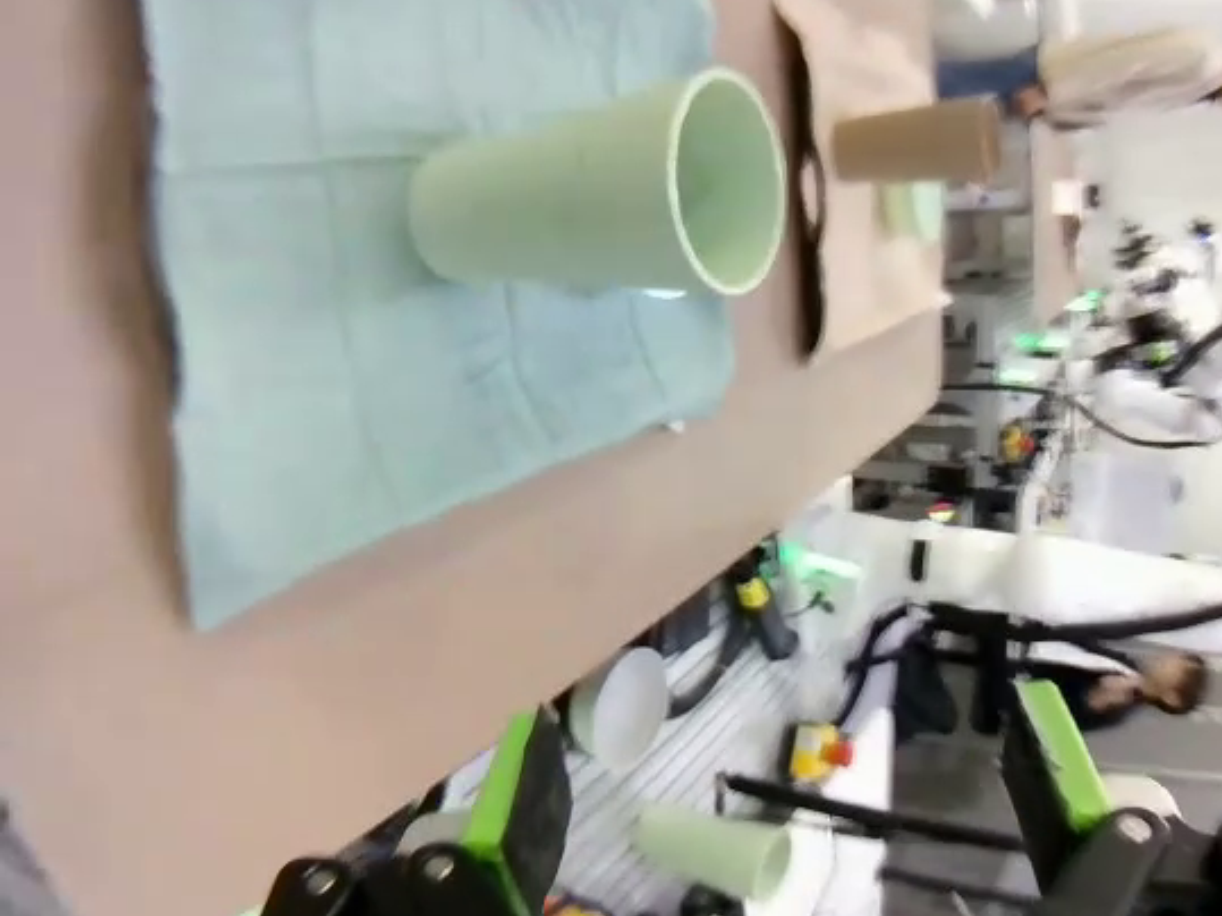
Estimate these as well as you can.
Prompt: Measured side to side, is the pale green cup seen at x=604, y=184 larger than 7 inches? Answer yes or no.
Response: no

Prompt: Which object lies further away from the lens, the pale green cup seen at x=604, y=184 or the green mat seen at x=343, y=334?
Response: green mat

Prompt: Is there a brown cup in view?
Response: Yes, there is a brown cup toward the top right.

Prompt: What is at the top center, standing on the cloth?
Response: It is a pale green cup.

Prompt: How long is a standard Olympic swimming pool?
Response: An Olympic swimming pool is 50 meters long.

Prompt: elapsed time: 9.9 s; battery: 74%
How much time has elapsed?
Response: 9.9 s

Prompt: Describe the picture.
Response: A tilted view from a gripper shows a pale green cup on a light blue-green cloth on a table, with a brown cup, a paper bag and a cluttered workspace with people beyond.

